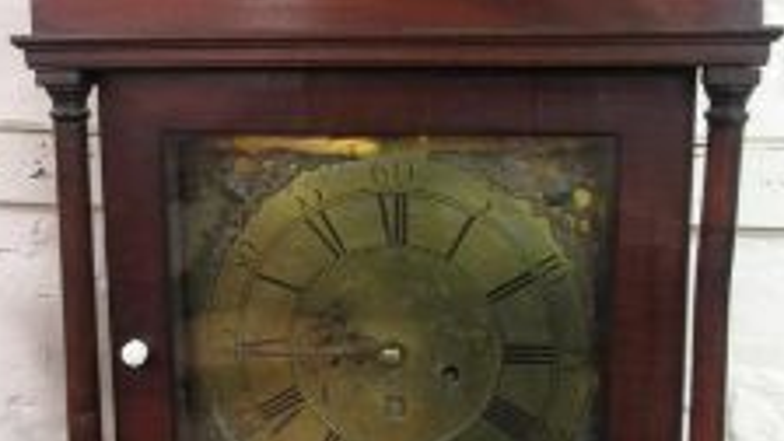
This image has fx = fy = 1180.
From where the picture was taken, the mahogany clock case at (628, 337) is about 32.1 inches away.
The scene depth at the surface at (638, 33) is 30.1 inches.
Along the camera's viewing axis, the square brass dial at (390, 341) is 33.4 inches out.
Relative to the camera, the engraved dial centre at (397, 348) sits at a depth of 33.3 inches.
From where the picture was taken, the surface at (547, 211) is about 32.2 inches away.
The range from the camera to the surface at (180, 239) is 34.2 inches.
The distance of the surface at (547, 211) from the engraved dial centre at (397, 348) is about 5.8 inches.
From the viewpoint of this photo, the surface at (411, 383) is 33.4 inches away.
